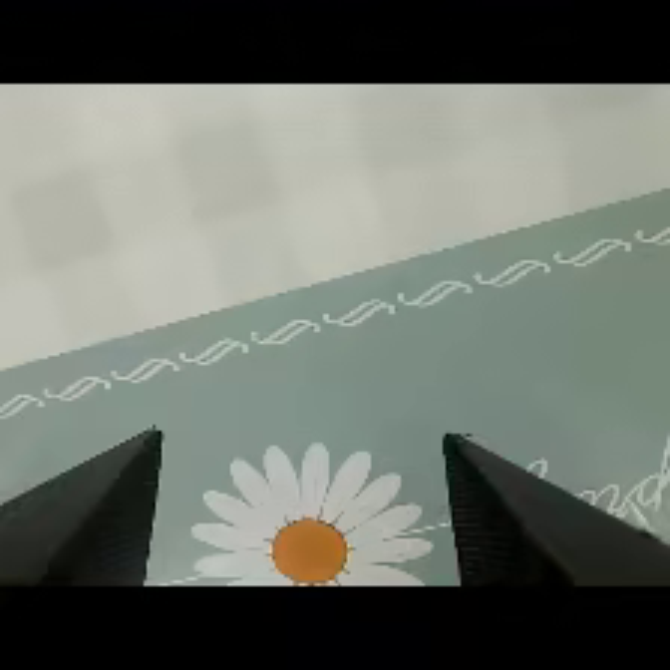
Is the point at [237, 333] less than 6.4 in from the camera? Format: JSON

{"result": false}

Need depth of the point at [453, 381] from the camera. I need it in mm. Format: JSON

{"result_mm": 334}

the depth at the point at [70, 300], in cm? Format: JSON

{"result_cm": 33.3}

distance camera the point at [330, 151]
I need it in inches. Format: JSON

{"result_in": 12.1}

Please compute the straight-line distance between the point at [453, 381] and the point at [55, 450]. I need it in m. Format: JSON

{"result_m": 0.197}

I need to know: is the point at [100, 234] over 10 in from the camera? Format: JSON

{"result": true}

